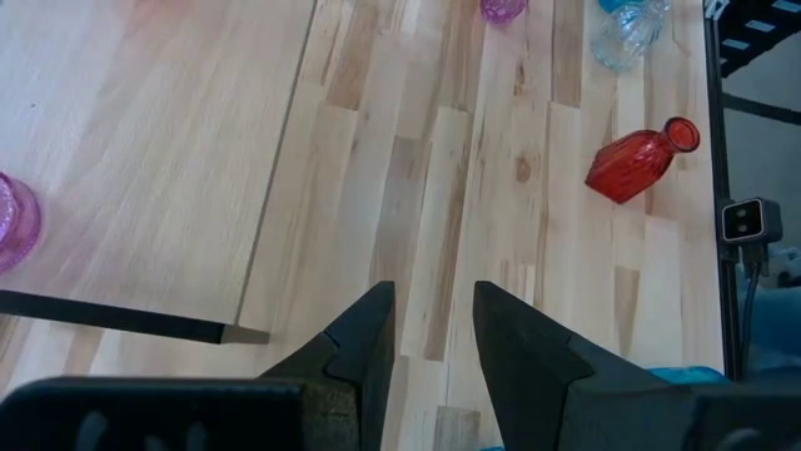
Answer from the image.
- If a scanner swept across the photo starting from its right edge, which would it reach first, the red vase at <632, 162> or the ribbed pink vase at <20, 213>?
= the red vase
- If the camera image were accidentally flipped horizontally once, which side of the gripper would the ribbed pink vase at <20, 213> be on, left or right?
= right
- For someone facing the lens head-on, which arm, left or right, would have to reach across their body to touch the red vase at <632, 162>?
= right
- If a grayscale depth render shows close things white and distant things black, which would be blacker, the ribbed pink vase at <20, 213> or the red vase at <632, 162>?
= the red vase
